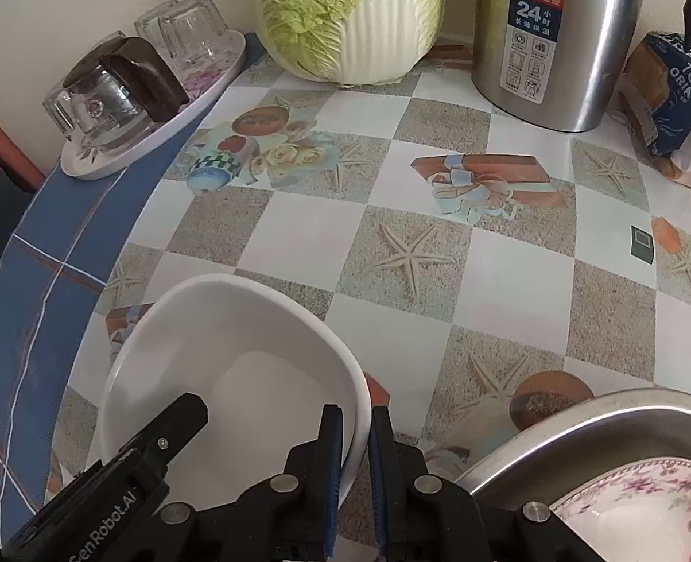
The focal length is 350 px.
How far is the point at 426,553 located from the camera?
0.058 m

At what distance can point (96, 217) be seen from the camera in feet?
0.891

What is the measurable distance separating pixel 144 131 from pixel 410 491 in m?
0.376

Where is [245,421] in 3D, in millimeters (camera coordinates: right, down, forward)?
(-51, 70, 164)

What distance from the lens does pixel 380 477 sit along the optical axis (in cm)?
8.0

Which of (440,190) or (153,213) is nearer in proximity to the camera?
(440,190)

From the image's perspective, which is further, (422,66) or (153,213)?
(422,66)

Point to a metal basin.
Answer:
(602, 418)

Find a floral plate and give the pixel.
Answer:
(660, 498)

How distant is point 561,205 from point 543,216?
0.019 m

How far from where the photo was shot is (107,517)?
65 mm

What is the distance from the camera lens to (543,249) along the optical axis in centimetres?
18.6

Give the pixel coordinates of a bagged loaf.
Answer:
[688, 102]

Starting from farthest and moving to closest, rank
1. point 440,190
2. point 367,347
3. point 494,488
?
point 440,190
point 367,347
point 494,488

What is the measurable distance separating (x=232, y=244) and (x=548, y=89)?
0.829 feet

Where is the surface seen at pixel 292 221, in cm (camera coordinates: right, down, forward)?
(-3.4, -3.8, 22.1)

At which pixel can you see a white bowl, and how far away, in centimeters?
[241,366], 17.2 centimeters

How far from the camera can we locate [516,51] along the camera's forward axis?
0.628ft

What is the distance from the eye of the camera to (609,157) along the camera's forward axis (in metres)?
0.210

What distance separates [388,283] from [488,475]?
117mm

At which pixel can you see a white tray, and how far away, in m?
(158,136), 0.286 m

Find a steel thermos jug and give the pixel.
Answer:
(556, 16)

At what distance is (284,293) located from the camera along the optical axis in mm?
201
